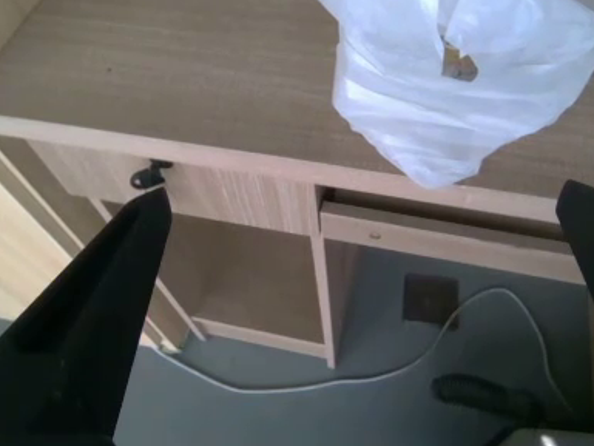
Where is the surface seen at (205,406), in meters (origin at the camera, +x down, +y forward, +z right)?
(0.356, 0.980, -0.177)

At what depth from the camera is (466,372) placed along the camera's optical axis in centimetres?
96.9

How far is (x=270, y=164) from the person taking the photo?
40.1 cm

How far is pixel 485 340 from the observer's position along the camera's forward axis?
1.004 m

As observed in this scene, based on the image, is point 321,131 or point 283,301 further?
point 283,301

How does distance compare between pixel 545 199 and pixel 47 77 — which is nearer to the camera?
pixel 545 199

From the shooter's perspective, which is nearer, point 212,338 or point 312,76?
point 312,76

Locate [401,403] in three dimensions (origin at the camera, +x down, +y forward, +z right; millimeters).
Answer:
(345, 953, 199)

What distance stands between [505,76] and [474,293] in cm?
83.7

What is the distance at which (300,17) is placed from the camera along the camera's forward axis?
481 mm

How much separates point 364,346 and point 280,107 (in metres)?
0.698

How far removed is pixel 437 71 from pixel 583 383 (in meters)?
0.896

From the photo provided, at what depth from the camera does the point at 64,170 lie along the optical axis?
1.741 ft

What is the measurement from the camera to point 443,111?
0.330m

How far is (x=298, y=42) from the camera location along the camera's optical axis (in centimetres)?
46.2

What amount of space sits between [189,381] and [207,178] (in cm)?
65.4

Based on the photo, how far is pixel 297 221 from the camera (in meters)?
0.504

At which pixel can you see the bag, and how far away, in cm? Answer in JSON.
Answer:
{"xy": [469, 62], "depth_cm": 28.6}
